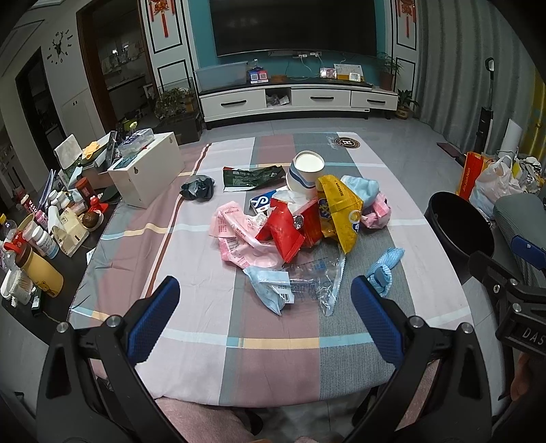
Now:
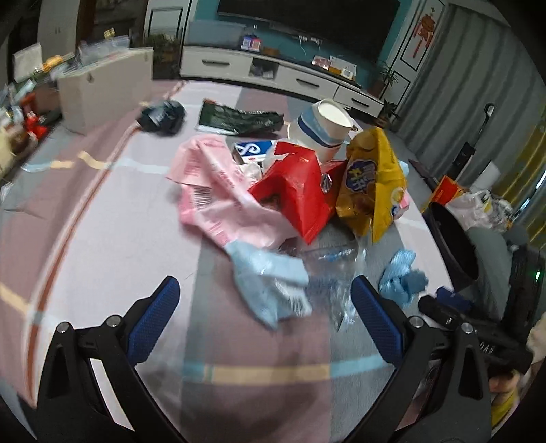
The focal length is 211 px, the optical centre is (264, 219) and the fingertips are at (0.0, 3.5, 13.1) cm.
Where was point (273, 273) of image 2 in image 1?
[267, 281]
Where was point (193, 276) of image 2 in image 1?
[232, 290]
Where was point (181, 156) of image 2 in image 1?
[214, 221]
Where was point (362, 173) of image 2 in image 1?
[326, 207]
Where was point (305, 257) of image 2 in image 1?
[301, 268]
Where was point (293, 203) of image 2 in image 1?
[277, 240]
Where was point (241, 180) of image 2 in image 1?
[253, 228]
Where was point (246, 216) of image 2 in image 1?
[258, 251]
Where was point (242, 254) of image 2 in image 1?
[252, 273]
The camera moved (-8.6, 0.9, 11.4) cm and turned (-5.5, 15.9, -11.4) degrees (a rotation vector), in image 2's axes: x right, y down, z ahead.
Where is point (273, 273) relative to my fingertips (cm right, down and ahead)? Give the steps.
Match in image 1: (267, 281)
Lens distortion: small
Corrected for the turn = (267, 281) rotated by (5.5, -15.9, 11.4) degrees = (197, 255)
Shift in x = 197 - 273 = -76 px
Pixels from centre = 197 - 264 = -67 px
Depth = (focal length * move right - pixels from centre * move ahead) / shift = (211 * (-8.6) - (-67) * 11.4) / (-76) = (-1814.6 - (-763.8)) / (-76) = -1050.8 / (-76) = 13.8 cm
Right of the camera: about 0.6 cm
Down from the camera: about 3.7 cm
From the fingertips = (right, down, depth) - fingertips = (0.6, 3.7, 13.8) - (0.0, 3.5, 13.1) = (0.6, 0.2, 0.7) cm
Would the fingertips close on that exact spot? maybe
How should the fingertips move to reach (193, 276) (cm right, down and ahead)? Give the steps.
Match in image 1: (232, 290)
Lens distortion: small
Corrected for the turn = (232, 290) rotated by (5.5, -15.9, 11.4) degrees = (157, 259)
Shift in x = 157 - 193 = -36 px
Pixels from centre = 157 - 264 = -107 px
Depth = (focal length * move right - pixels from centre * move ahead) / shift = (211 * (-8.6) - (-107) * 11.4) / (-36) = (-1814.6 - (-1219.8)) / (-36) = -594.8 / (-36) = 16.5 cm
Right of the camera: about -5.9 cm
Down from the camera: about 4.8 cm
From the fingertips = (right, down, depth) - fingertips = (-5.9, 4.8, 16.5) - (0.0, 3.5, 13.1) = (-5.9, 1.3, 3.4) cm
Would the fingertips close on that exact spot? no
